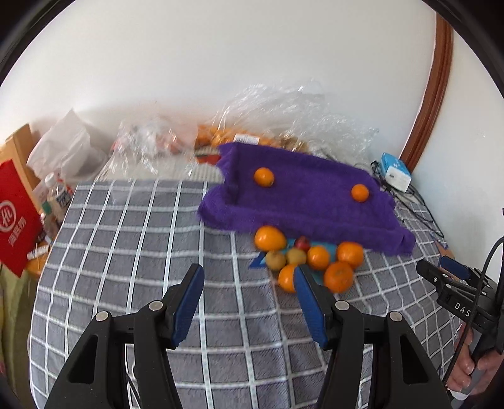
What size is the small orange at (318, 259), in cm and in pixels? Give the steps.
Actual size ≈ 3.2 cm
Edges: (318, 245), (318, 270)
Apparent size = 270 - 245 = 25 px
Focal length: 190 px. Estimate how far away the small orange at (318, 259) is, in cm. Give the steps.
Distance = focal length × actual size / apparent size = 190 × 3.2 / 25 = 24.3 cm
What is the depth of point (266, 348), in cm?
16.4
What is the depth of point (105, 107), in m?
0.370
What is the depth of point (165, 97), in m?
0.396
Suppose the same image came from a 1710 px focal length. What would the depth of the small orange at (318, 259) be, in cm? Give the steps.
Distance = focal length × actual size / apparent size = 1710 × 3.2 / 25 = 218.9 cm
